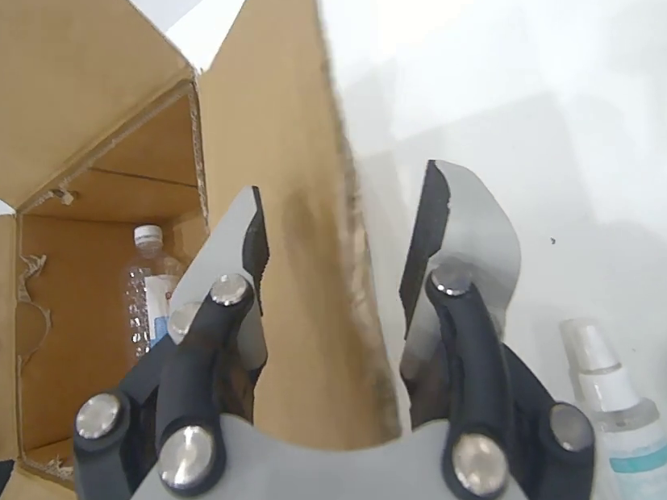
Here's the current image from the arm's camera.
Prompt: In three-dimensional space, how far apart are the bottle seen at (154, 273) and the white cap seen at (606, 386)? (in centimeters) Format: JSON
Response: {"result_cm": 43.3}

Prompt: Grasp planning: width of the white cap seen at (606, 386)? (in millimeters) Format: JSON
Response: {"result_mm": 23}

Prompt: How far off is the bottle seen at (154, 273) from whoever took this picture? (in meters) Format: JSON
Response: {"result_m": 0.444}

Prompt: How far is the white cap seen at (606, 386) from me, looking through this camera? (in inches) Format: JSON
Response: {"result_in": 7.6}

